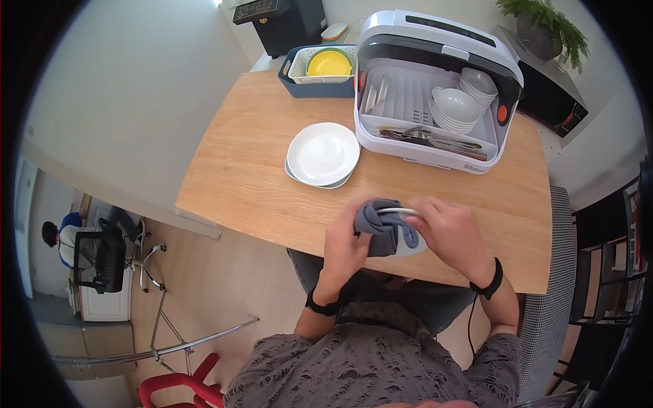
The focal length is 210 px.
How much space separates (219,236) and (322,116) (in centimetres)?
123.3

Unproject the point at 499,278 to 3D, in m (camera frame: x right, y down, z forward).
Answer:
(0.260, 0.112, 0.237)

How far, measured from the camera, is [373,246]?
333 mm

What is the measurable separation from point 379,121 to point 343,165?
0.443 feet

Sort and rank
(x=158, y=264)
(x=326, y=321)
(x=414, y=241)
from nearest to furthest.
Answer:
(x=414, y=241) → (x=326, y=321) → (x=158, y=264)

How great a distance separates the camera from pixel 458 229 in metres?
0.23

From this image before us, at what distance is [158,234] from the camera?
5.178 ft

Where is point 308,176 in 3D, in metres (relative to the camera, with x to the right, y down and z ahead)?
(-0.061, -0.073, 0.489)

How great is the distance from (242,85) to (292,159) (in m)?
0.46

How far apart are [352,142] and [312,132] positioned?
0.10m

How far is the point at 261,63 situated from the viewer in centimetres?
84.5

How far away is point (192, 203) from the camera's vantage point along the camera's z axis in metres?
0.56

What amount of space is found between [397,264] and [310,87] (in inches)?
20.66

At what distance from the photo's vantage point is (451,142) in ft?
1.39

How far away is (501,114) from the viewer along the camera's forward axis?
35.2cm

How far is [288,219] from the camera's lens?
48.6cm

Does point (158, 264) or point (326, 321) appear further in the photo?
point (158, 264)

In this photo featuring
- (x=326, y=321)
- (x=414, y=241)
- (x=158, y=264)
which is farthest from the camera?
(x=158, y=264)

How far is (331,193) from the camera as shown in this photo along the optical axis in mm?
489

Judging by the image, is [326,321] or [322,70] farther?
[322,70]

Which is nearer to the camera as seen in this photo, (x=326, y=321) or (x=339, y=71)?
(x=326, y=321)

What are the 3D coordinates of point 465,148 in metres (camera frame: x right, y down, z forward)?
(0.311, -0.142, 0.412)

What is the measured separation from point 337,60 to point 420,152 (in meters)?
0.37
